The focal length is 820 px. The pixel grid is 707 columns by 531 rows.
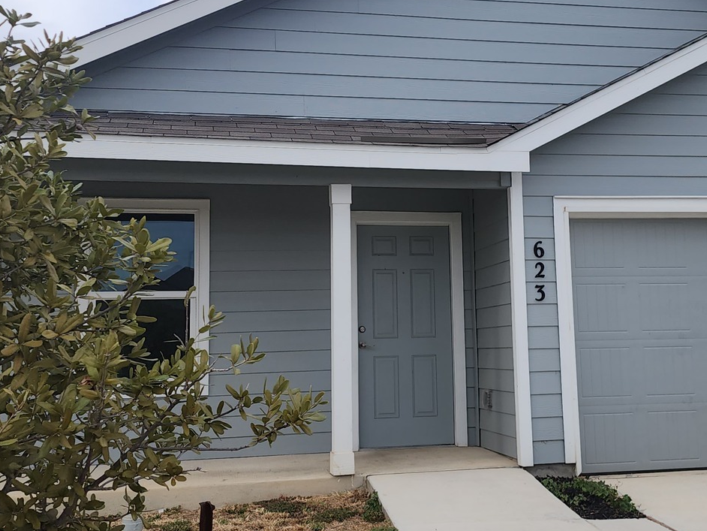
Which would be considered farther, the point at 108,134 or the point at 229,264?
the point at 229,264

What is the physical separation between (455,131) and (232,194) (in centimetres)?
210

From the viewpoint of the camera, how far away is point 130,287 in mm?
2507

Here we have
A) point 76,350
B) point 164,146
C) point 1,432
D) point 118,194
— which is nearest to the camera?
point 1,432

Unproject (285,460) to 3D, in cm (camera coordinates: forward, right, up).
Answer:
(724, -58, -169)

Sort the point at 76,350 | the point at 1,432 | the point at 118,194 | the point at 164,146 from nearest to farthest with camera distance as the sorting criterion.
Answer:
1. the point at 1,432
2. the point at 76,350
3. the point at 164,146
4. the point at 118,194

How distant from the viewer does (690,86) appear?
22.6ft

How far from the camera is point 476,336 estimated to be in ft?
25.6

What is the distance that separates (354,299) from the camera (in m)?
7.67

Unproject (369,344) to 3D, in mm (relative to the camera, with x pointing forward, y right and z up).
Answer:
(7742, 155, -738)

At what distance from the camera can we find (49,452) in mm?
2043

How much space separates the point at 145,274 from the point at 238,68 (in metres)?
5.61

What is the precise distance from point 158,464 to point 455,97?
6.28 metres

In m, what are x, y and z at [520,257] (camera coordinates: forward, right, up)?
(6.68, 1.37, 0.06)

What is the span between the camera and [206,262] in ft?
24.4

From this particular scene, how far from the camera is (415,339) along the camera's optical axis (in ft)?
25.6

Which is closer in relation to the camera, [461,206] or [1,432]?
[1,432]

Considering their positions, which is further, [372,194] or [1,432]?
[372,194]

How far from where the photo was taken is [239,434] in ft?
24.0

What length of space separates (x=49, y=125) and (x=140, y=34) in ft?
14.6

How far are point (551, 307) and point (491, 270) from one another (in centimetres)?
82

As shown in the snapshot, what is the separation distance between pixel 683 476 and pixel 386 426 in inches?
104

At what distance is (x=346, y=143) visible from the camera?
253 inches
